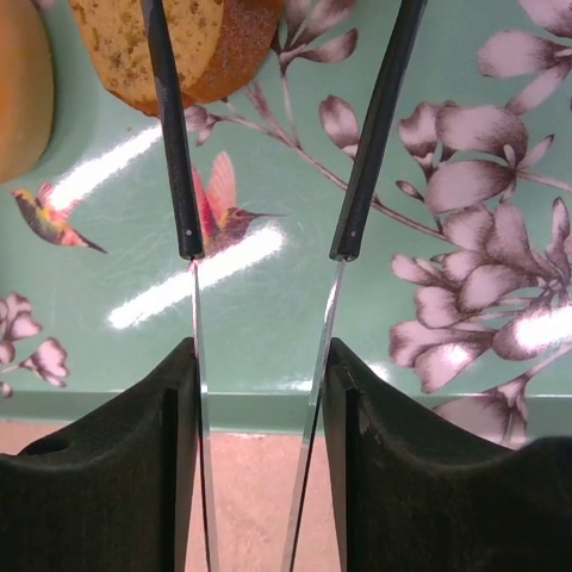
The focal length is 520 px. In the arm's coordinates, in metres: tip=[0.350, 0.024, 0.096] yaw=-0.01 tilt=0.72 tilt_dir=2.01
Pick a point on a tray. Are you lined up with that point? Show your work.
Tray: pixel (547, 303)
Spot straight below the gripper: (329, 285)
Offset right in the picture ≈ 0.084 m
Offset up in the picture ≈ 0.000 m
Picture right, in the arm's axes = (cos(yaw), sin(yaw)) = (cos(-0.01), sin(-0.01)) = (1.000, -0.010)
Picture up, in the arm's axes = (-sin(yaw), cos(yaw)) = (0.010, 1.000)
Move = offset right × picture right + offset up × picture up = 0.084 × (1.000, -0.010) + 0.000 × (0.010, 1.000) = (0.084, -0.001) m
New position = tip + move = (0.350, 0.024) + (0.084, -0.001) = (0.434, 0.023) m
Length of the move = √(0.084² + (-0.001)²) = 0.084 m
Lined up (within 0.02 m)? 0.084 ≥ 0.02, so no
